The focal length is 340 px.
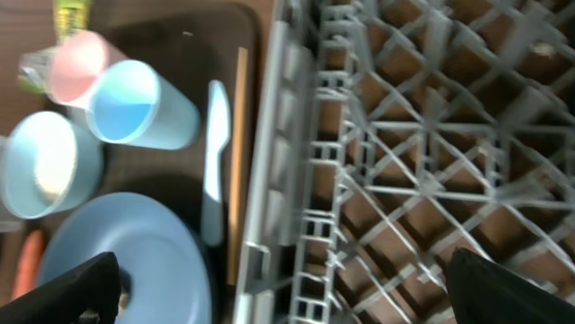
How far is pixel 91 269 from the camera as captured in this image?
3.06 inches

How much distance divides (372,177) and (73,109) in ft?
1.182

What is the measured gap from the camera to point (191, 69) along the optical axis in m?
0.377

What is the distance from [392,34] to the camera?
299 mm

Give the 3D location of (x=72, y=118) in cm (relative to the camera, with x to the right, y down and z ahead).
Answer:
(-26.4, -5.4, 40.5)

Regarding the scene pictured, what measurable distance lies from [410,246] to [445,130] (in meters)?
0.098

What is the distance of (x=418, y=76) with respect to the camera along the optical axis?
0.938 feet

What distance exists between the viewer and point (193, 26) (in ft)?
1.271

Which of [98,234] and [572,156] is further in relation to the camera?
[98,234]

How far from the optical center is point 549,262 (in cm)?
23.8

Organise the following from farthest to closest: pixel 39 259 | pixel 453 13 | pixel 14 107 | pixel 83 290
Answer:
pixel 14 107 > pixel 39 259 > pixel 453 13 > pixel 83 290

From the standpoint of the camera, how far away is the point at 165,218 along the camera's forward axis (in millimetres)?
320

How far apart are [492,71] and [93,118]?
345 millimetres

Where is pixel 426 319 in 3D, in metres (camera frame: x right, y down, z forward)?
(0.106, 0.120, 0.259)

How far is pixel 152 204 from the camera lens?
31.3cm

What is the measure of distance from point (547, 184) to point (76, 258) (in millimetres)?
432

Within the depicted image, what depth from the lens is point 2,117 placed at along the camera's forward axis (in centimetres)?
47.5

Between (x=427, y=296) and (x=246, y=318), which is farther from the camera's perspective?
(x=246, y=318)

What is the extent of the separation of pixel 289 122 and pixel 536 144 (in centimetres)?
18.7

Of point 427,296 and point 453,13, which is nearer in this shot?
point 427,296

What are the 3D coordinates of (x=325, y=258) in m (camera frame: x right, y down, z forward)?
(0.032, 0.082, 0.290)

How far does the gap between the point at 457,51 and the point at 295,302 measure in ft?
0.838

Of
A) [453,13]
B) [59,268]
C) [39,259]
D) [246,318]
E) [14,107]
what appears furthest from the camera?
[14,107]
